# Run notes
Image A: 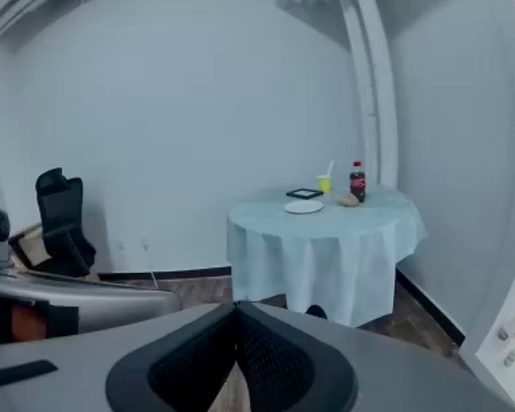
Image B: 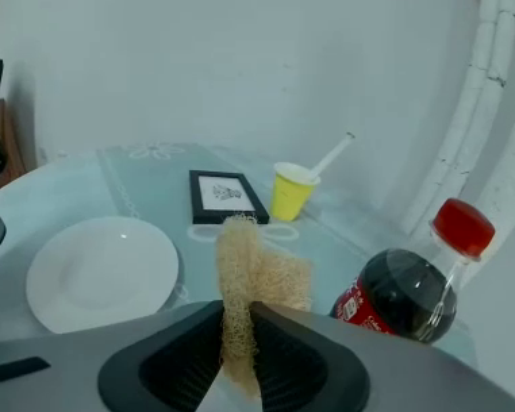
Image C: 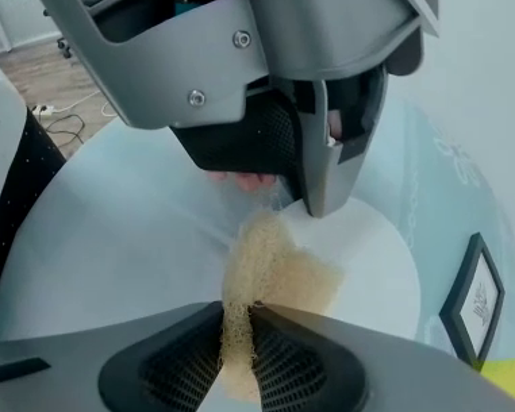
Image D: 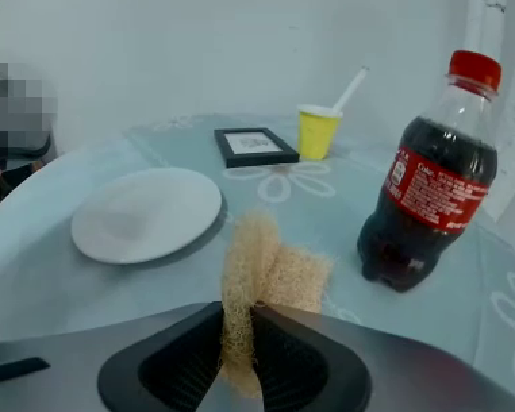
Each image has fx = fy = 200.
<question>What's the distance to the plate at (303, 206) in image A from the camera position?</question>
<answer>Measured from the camera, the plate at (303, 206) in image A is 0.83 meters away.</answer>
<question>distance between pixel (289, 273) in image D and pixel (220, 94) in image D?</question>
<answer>The 3D distance between pixel (289, 273) in image D and pixel (220, 94) in image D comes to 0.77 meters.</answer>
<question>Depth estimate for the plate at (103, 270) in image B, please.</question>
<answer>The distance from the camera to the plate at (103, 270) in image B is 0.17 meters.</answer>
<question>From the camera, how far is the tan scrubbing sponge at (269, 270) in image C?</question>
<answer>The tan scrubbing sponge at (269, 270) in image C sits 0.11 meters from the camera.</answer>
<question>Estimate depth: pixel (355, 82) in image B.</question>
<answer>By my estimate, pixel (355, 82) in image B is 0.60 meters from the camera.</answer>
